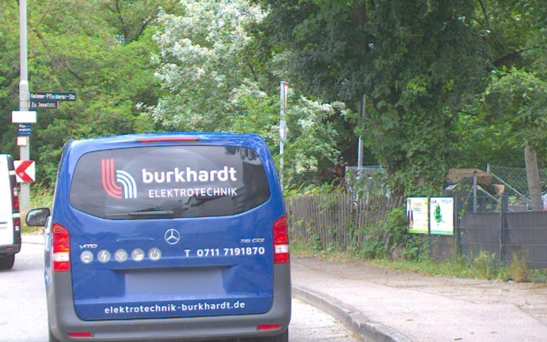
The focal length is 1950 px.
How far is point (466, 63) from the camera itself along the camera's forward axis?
27.8m

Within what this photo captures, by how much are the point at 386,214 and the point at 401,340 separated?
42.3 feet

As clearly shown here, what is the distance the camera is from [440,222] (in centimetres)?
2737

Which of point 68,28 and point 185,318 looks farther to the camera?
point 68,28

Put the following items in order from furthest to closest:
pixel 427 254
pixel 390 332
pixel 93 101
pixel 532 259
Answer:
1. pixel 93 101
2. pixel 427 254
3. pixel 532 259
4. pixel 390 332

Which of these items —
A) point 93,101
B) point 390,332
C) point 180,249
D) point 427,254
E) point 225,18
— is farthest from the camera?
point 93,101

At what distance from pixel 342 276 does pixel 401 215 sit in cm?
436

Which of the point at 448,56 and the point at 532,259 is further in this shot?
the point at 448,56

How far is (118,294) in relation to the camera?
1400cm

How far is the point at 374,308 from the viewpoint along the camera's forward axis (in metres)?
19.0

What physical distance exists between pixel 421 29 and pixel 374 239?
12.6ft

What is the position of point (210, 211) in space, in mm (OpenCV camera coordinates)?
(-458, 289, 14221)

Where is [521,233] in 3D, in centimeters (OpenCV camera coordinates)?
(306, 78, 2412)

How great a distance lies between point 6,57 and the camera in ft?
184

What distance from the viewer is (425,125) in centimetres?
2810

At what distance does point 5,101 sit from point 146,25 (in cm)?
1158

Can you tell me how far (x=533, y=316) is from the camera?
1793cm

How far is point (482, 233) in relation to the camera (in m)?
25.5

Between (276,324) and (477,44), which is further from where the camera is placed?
(477,44)

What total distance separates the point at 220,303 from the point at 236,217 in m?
0.64

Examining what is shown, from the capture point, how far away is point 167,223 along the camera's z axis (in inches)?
552

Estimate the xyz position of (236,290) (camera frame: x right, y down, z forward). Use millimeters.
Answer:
(-272, 860, 14098)

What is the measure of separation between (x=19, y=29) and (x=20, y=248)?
23.2 meters
